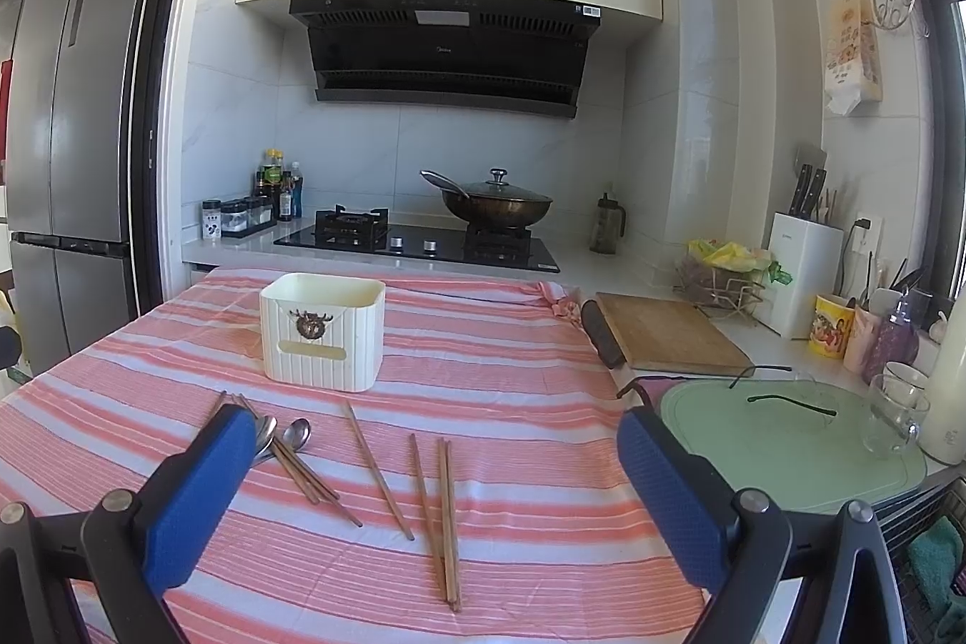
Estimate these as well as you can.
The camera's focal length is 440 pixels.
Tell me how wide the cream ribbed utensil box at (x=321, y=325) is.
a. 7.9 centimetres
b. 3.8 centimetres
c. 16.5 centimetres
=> c. 16.5 centimetres
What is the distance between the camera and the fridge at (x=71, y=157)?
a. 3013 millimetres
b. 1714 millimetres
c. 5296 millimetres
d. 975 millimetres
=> d. 975 millimetres
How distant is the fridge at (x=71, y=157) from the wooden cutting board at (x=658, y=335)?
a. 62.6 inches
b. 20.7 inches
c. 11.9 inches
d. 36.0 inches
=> a. 62.6 inches
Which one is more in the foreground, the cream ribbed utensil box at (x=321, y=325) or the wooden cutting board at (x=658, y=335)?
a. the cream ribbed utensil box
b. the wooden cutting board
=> a. the cream ribbed utensil box
